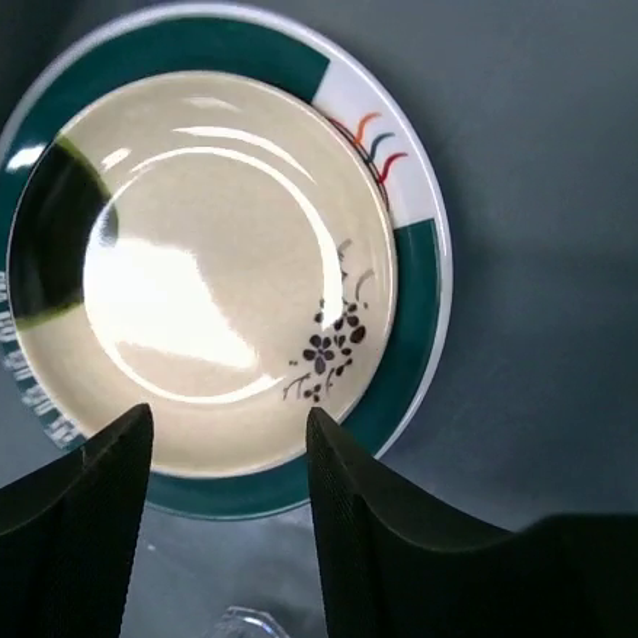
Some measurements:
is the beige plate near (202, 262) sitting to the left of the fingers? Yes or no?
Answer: yes
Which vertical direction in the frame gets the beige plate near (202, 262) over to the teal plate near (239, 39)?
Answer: up
